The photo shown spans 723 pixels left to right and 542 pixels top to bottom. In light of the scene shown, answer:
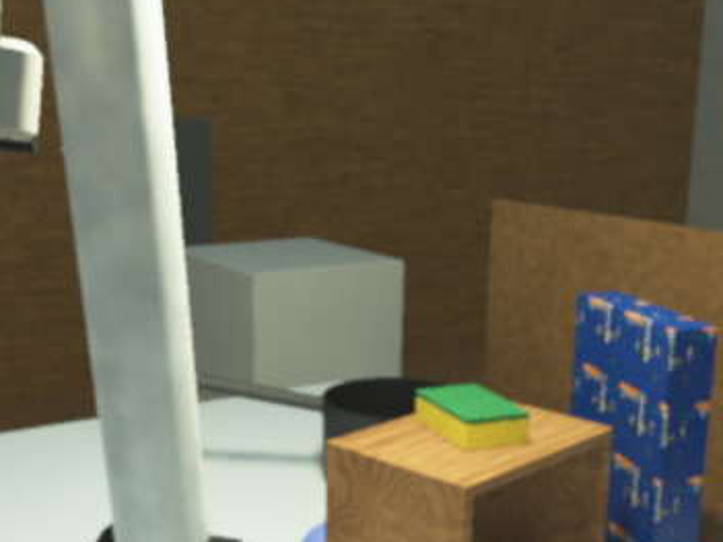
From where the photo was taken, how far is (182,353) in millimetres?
839

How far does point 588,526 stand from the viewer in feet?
3.738

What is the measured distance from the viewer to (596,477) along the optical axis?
3.696ft

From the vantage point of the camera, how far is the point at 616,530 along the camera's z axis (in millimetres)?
1198

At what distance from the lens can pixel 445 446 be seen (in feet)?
3.454

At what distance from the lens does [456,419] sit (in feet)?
3.453

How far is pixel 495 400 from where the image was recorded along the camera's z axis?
109.5 cm

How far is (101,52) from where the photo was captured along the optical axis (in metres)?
0.741

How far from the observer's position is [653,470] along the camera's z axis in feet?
3.692
